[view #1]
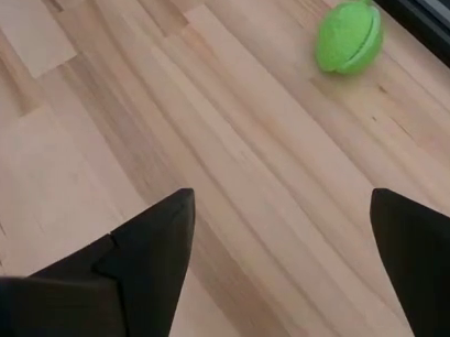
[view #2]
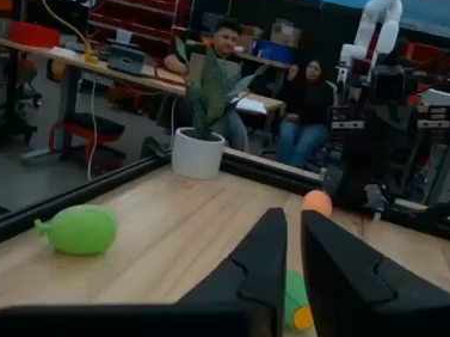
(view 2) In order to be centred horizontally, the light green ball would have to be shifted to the right.
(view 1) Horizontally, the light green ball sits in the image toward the right.
